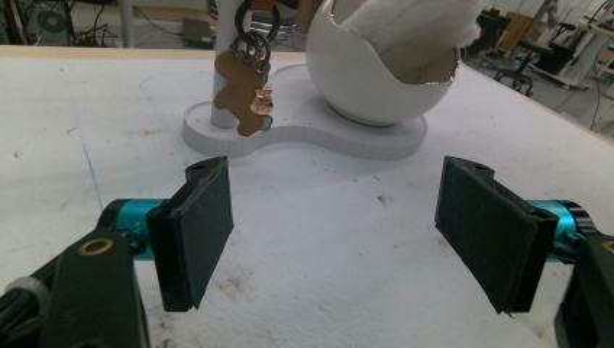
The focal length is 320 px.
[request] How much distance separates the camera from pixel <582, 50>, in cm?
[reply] approximately 308.6 cm
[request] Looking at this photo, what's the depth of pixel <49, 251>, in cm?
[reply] approximately 14.5 cm
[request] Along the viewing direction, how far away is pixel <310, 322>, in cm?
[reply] approximately 15.0 cm
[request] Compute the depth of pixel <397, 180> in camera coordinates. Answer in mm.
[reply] approximately 263 mm
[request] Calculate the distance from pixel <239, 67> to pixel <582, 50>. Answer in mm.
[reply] approximately 4163 mm
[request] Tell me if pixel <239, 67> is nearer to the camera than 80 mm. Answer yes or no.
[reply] no
